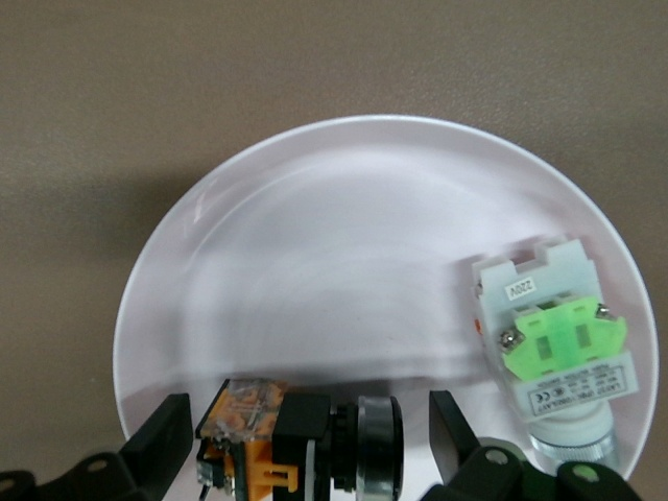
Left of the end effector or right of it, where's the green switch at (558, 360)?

Right.

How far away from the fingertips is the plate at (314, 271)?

2.2 in.

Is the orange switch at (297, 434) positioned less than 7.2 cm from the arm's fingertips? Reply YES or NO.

YES.

